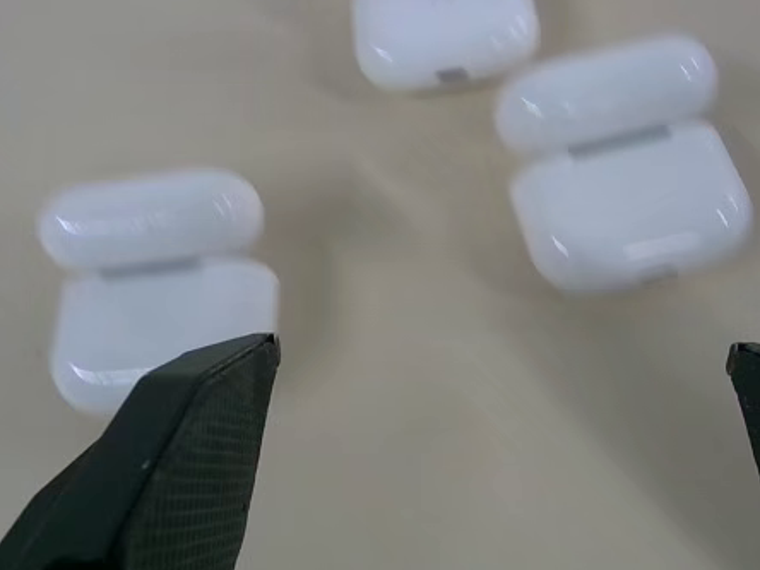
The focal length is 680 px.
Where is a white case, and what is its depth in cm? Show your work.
Position in the image: (635, 197)
Edges: (513, 195), (722, 141)
Size in the image = sqrt((722 - 513)**2 + (195 - 141)**2) = 216 px
Actual size ~ 5.1 cm
Distance = focal length * actual size / size in the image = 680 * 5.1 / 216 = 16.1 cm
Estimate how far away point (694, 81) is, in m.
0.155
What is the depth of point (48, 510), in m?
0.060
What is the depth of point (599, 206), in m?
0.155
